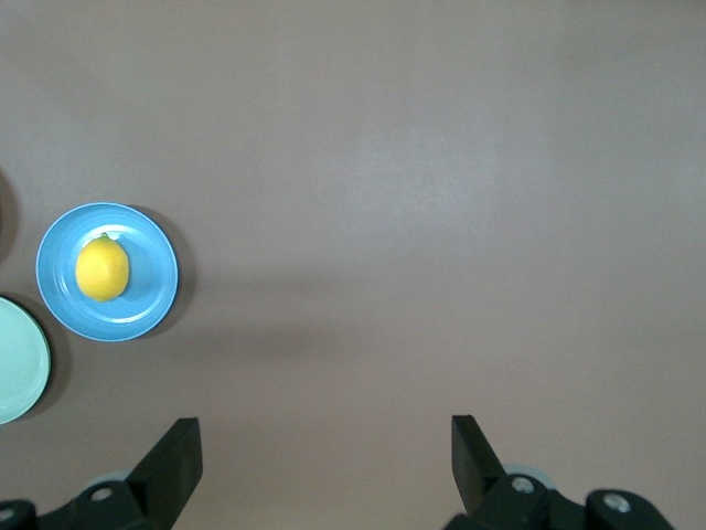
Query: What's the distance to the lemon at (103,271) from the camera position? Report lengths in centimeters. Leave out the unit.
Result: 55.7
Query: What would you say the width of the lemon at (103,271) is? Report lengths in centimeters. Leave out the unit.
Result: 7.4
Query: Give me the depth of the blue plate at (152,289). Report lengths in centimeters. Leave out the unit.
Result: 61.1
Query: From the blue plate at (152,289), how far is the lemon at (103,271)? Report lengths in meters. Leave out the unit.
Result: 0.073
